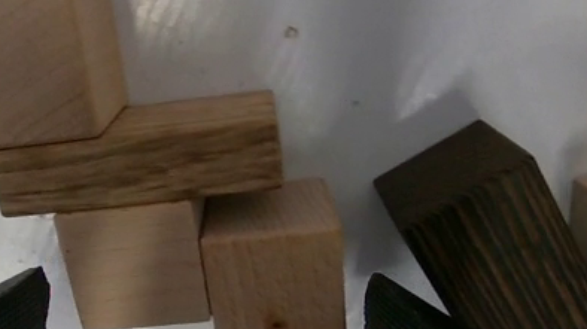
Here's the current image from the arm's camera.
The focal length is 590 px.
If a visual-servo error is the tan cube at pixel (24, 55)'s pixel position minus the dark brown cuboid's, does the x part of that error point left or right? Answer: left
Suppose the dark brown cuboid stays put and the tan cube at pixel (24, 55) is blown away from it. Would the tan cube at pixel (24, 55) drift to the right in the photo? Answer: no
